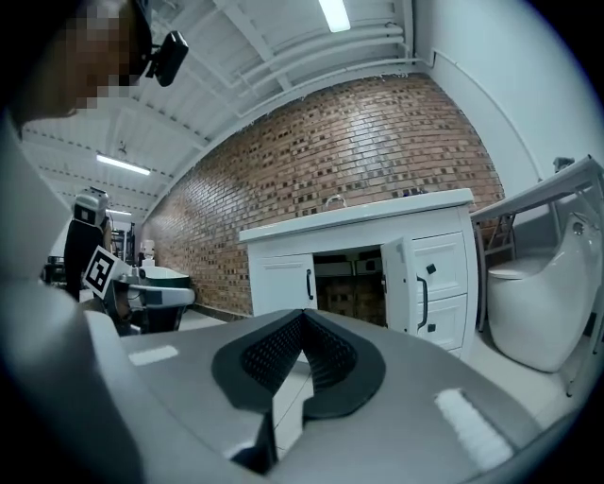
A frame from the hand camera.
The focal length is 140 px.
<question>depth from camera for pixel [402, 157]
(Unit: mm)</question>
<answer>816 mm.</answer>
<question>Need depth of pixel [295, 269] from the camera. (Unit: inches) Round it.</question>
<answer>24 in.</answer>
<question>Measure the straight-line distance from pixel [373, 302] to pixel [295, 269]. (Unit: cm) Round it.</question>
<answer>61 cm.</answer>
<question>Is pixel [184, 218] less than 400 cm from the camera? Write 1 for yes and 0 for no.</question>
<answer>1</answer>
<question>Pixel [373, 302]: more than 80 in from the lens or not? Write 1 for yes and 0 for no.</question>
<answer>0</answer>
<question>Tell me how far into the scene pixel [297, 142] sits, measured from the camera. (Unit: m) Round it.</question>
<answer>1.19 m.</answer>
